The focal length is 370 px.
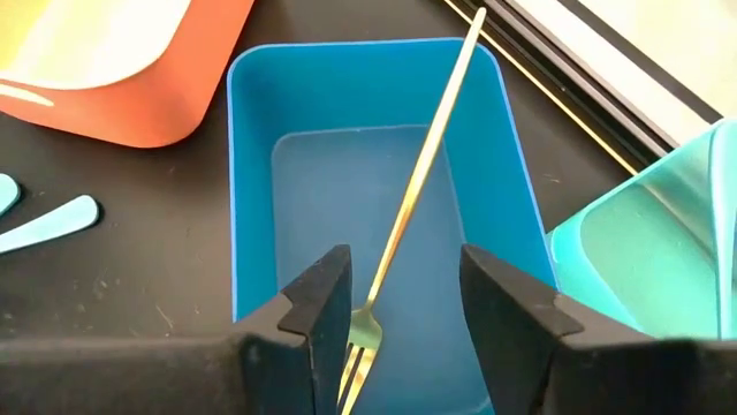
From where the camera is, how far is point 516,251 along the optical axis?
170 millimetres

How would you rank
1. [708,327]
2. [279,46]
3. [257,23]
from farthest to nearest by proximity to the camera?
1. [257,23]
2. [708,327]
3. [279,46]

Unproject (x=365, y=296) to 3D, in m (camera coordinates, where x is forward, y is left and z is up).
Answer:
(0.202, 0.001, -0.048)

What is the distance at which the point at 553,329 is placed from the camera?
0.062m

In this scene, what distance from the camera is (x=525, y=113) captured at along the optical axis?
253 millimetres

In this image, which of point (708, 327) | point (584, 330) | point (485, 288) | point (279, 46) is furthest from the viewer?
point (708, 327)

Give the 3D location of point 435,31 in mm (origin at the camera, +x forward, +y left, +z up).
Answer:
(268, -50, 127)

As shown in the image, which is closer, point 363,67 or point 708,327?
point 363,67

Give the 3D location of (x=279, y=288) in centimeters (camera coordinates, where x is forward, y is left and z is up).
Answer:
(19.9, 4.7, -4.3)

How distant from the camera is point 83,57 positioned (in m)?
0.232

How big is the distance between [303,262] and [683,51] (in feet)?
0.996

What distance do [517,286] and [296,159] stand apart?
0.168 meters

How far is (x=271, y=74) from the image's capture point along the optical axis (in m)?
0.181

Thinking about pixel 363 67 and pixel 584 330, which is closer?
pixel 584 330

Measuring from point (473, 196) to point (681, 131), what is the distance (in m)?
0.154

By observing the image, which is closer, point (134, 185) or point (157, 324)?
point (157, 324)

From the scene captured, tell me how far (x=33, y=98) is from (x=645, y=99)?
0.339m

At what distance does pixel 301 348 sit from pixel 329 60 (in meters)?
0.155

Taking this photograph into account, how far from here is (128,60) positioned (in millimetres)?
234

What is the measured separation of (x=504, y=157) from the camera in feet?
0.572

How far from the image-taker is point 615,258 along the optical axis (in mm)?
220

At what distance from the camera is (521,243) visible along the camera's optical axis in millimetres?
166

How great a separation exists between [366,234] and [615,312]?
0.122 meters
